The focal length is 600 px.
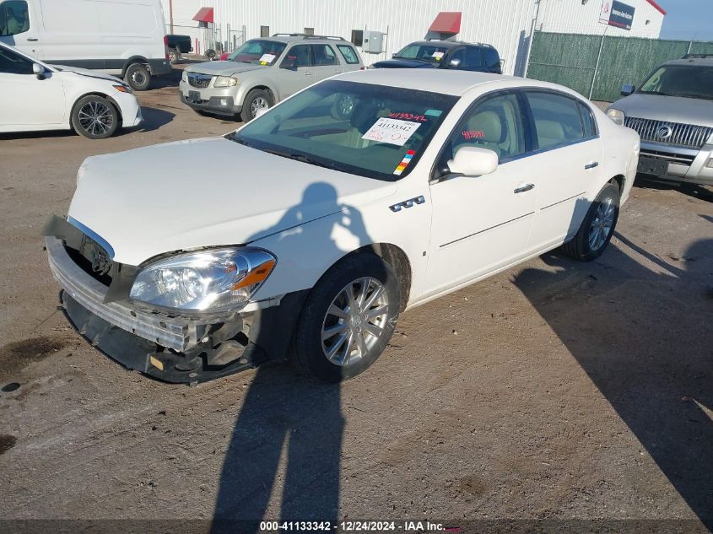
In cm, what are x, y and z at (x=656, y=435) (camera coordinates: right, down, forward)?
(171, 96, 342)

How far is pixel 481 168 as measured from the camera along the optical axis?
3.65 meters

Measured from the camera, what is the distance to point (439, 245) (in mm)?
3896

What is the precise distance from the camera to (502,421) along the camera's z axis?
11.2 ft

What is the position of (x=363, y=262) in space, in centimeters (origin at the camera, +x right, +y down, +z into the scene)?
(4, -2, 340)

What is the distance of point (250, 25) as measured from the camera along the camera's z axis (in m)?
33.2

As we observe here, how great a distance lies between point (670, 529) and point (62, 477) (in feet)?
9.25

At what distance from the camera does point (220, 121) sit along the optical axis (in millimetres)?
13086

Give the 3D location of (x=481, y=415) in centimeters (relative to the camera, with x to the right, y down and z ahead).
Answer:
(72, 86, 346)

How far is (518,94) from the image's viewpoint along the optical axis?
14.9 feet

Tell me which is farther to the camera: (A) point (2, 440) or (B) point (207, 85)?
(B) point (207, 85)

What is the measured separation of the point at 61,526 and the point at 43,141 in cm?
895

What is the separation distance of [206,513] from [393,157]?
2.33 m

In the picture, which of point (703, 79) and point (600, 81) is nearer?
point (703, 79)

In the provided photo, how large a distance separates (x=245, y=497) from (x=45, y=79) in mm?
8842

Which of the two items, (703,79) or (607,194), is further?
(703,79)

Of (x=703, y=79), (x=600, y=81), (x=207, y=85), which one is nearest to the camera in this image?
(x=703, y=79)

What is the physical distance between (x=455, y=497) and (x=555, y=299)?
2.69m

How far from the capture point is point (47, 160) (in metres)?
8.56

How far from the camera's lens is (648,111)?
889 cm

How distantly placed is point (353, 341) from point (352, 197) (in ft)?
2.80

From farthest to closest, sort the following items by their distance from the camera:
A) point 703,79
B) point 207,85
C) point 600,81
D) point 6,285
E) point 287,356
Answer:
point 600,81 → point 207,85 → point 703,79 → point 6,285 → point 287,356

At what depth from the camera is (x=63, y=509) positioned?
2605 mm
